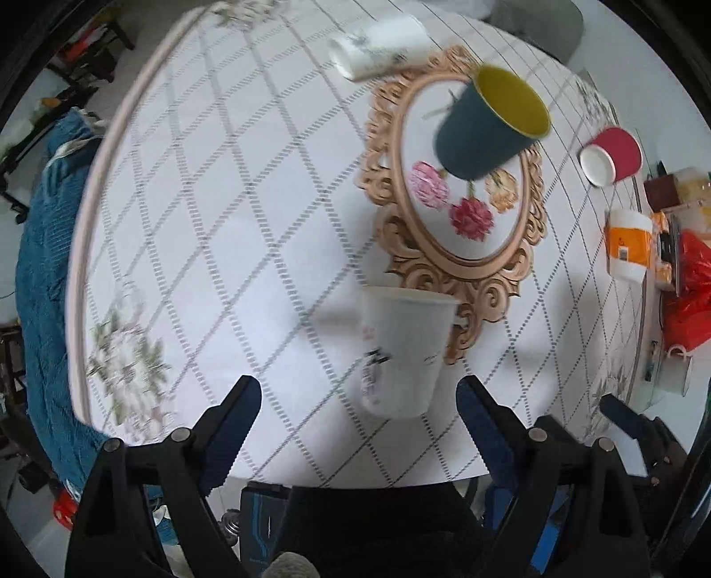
Say the depth of the dark teal cup. Answer: 14.8 cm
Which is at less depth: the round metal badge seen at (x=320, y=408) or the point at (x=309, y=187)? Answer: not in this picture
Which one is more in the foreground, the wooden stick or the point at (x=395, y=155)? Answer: not found
Point to a white paper cup. Answer: (x=402, y=351)
Give a pixel on an ornate oval mat, and its distance along the optical axis in cm. Answer: (x=467, y=249), 24.3 cm
